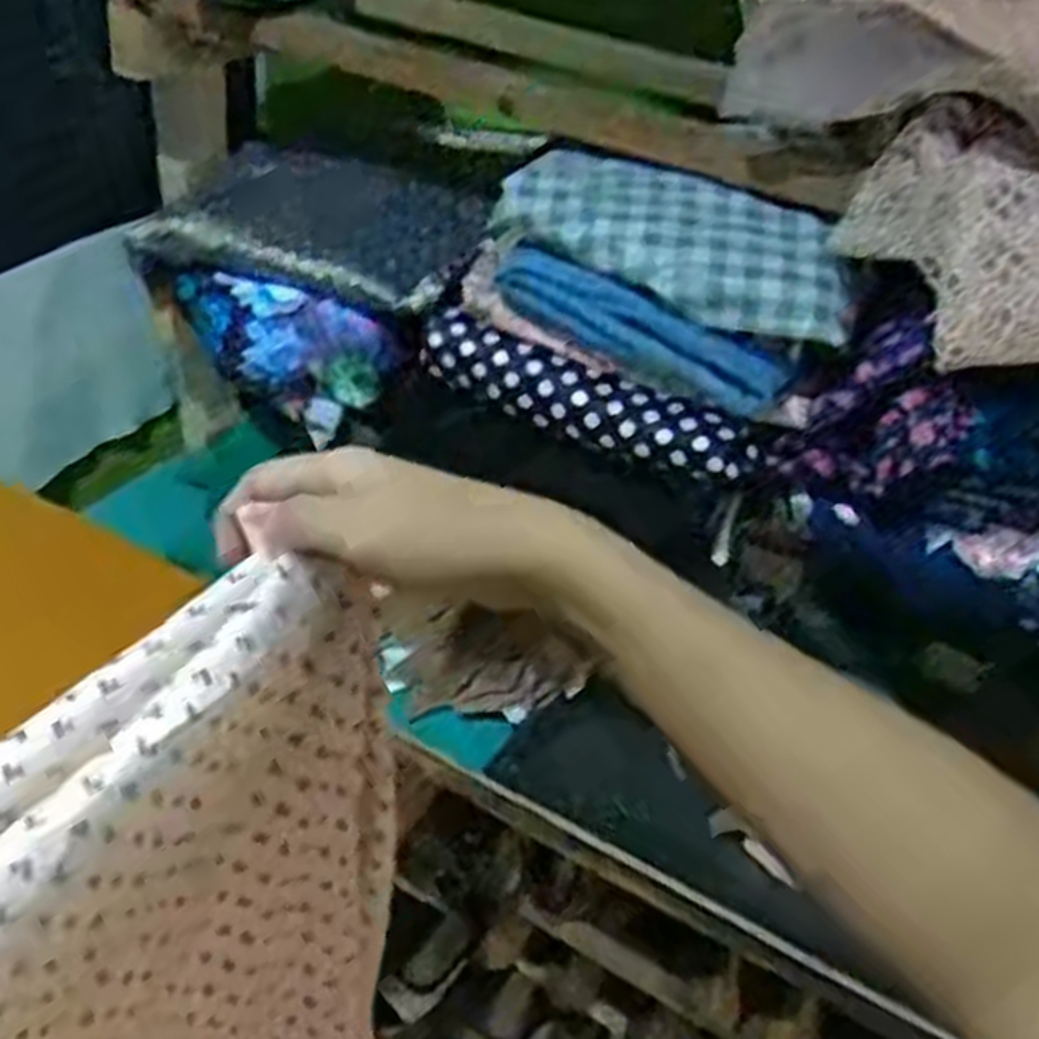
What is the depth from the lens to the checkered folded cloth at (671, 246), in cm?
78.1
